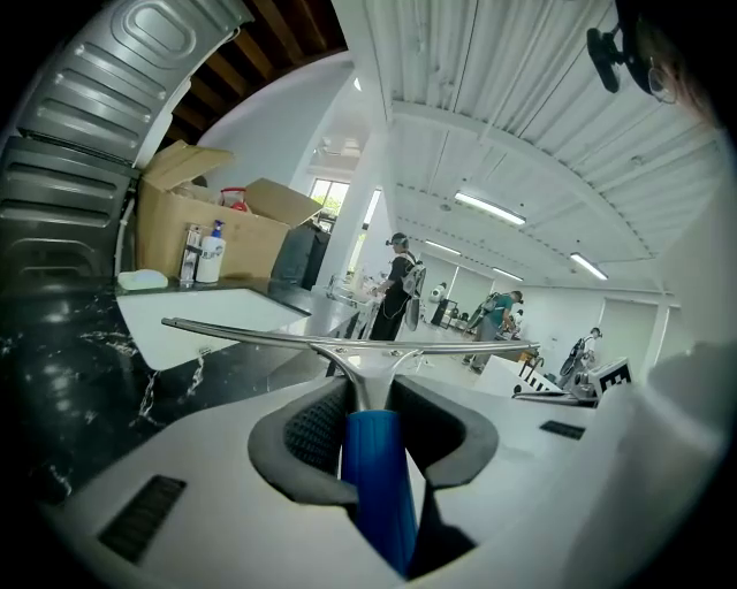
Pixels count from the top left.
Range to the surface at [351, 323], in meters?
0.702 meters or so.
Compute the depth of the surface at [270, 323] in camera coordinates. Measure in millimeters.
Roughly 399 millimeters from the viewpoint.
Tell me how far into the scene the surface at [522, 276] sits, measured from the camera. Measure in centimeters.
It's about 395.1 centimeters away.
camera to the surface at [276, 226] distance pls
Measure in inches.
About 28.3 inches.
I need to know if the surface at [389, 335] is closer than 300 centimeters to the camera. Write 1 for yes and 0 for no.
1
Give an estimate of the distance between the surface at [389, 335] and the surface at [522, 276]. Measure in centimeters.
449.7 centimeters
